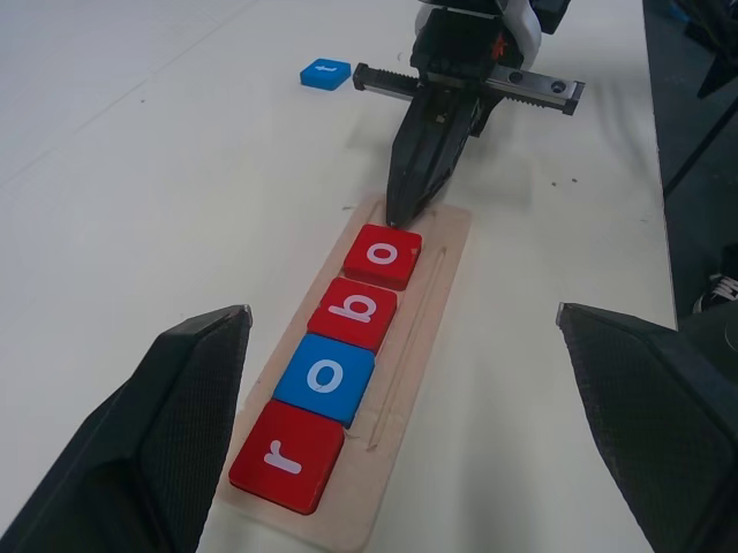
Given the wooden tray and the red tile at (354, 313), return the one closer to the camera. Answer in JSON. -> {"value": "wooden tray"}
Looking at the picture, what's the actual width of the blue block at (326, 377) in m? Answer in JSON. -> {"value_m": 0.031}
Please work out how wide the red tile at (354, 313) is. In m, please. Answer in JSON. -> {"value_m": 0.031}
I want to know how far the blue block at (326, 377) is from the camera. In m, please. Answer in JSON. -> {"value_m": 0.171}
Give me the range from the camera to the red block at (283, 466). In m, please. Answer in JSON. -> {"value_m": 0.150}
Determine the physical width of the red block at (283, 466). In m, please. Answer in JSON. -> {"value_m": 0.031}
